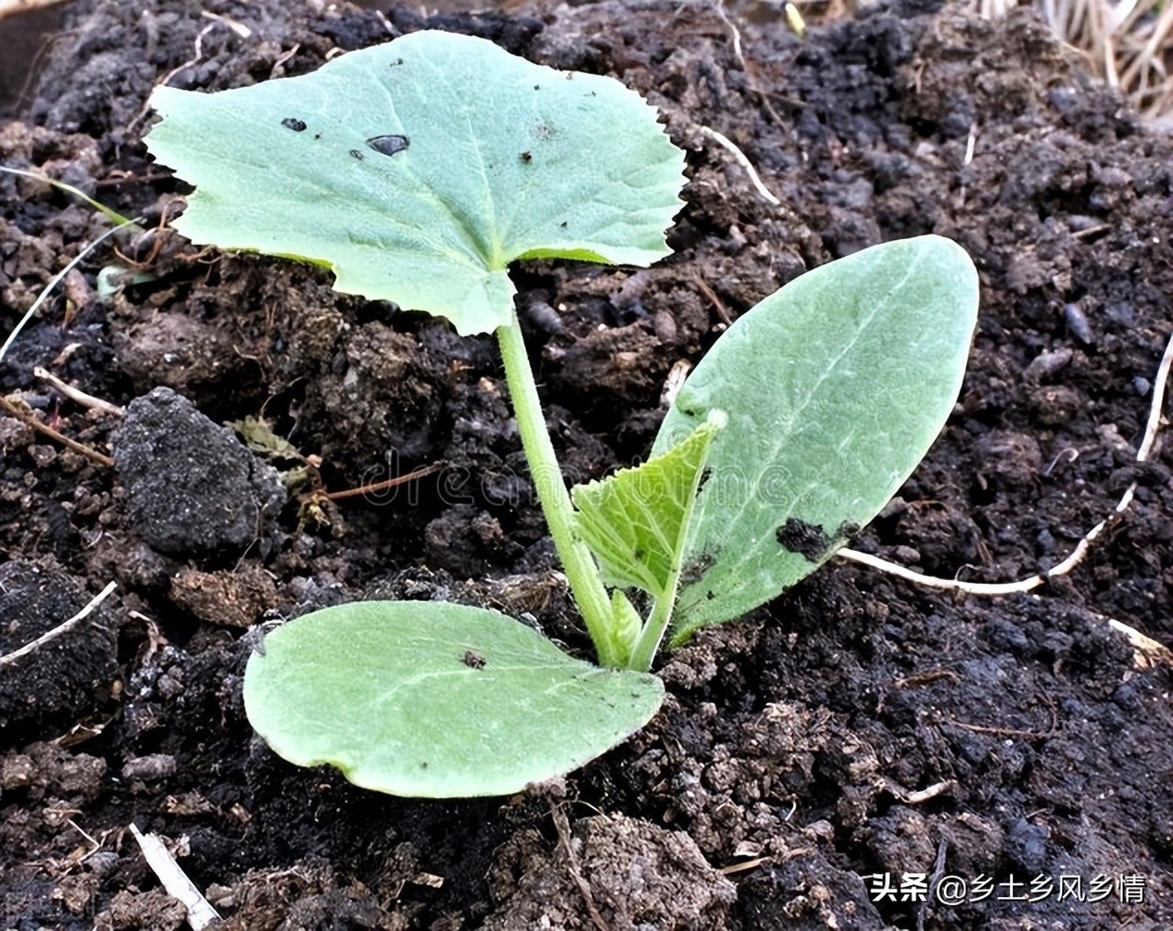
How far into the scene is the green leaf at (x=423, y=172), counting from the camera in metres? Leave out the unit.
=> 0.232
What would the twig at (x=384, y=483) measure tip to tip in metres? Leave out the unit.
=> 0.018
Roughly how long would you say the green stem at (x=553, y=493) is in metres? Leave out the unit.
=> 0.045
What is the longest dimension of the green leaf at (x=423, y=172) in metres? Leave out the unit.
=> 0.068
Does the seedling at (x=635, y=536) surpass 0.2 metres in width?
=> No
